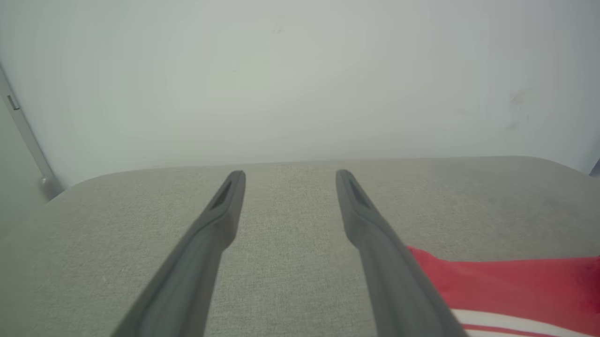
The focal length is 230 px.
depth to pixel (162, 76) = 0.551 meters.
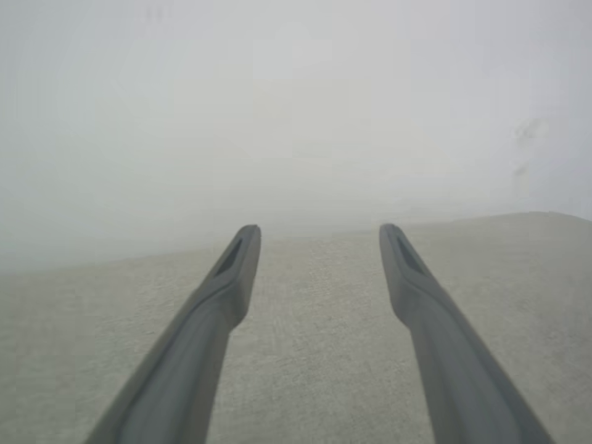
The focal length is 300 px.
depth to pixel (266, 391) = 0.198 meters.
